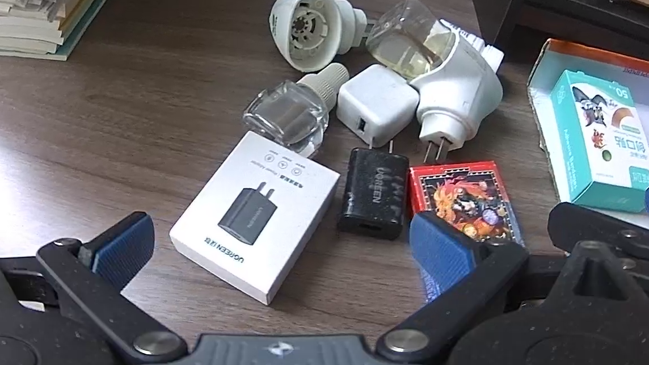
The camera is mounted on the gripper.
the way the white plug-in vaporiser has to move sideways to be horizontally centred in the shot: left.
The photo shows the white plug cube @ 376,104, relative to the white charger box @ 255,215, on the right.
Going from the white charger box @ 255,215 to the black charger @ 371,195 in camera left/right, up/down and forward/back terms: 61 millimetres to the right, 7 millimetres up and 14 millimetres forward.
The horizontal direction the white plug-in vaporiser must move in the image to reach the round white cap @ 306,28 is left.
